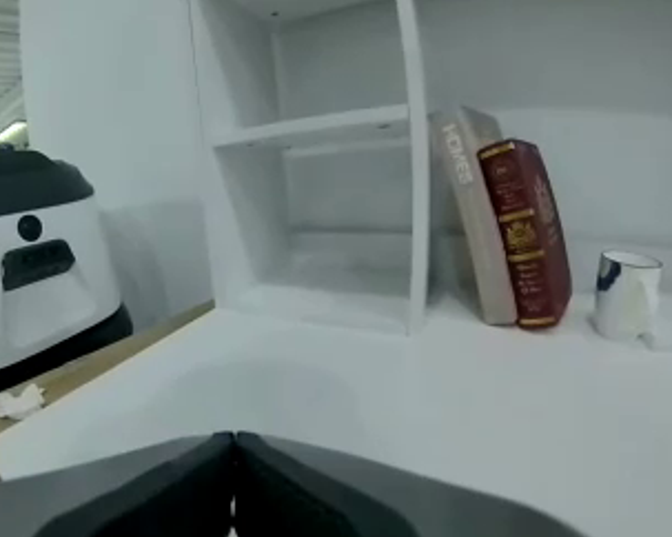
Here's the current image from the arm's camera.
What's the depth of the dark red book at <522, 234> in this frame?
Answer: 40.9 cm
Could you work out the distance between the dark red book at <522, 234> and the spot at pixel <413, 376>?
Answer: 22.0 cm
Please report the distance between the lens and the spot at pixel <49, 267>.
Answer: 53.2 cm
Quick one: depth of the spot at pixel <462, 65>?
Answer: 52.9 cm
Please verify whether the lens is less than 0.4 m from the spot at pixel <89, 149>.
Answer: no
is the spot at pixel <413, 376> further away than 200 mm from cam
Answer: yes
